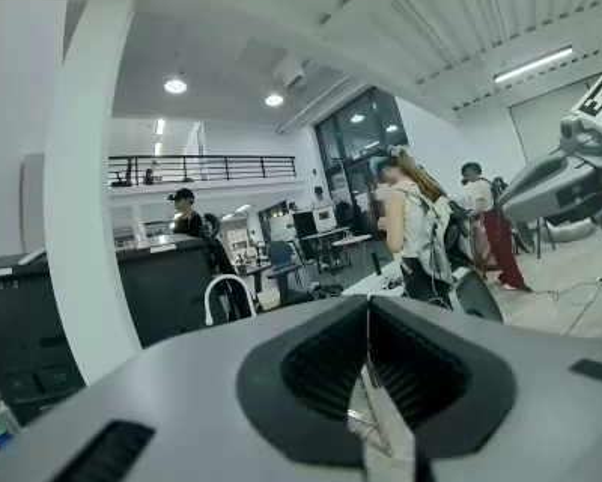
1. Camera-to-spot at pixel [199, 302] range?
about 1.26 m
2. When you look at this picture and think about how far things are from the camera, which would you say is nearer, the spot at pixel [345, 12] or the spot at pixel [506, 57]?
the spot at pixel [345, 12]
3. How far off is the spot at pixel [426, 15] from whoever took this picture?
about 1.15 m
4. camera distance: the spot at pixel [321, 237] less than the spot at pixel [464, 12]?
no
